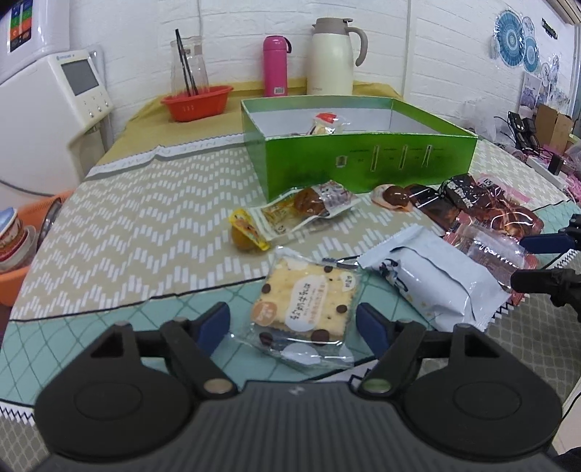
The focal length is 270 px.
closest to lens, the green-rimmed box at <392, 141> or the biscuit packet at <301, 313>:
the biscuit packet
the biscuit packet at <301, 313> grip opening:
5.7 cm
